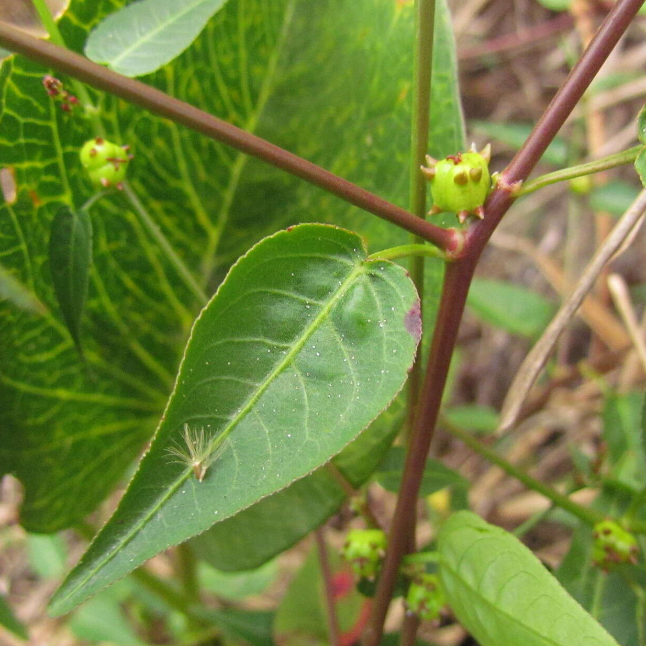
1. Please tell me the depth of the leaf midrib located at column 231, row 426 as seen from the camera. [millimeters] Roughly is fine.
Approximately 89 millimetres
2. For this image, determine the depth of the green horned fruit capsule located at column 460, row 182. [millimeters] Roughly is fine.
Approximately 91 millimetres
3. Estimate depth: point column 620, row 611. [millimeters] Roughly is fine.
Approximately 123 millimetres
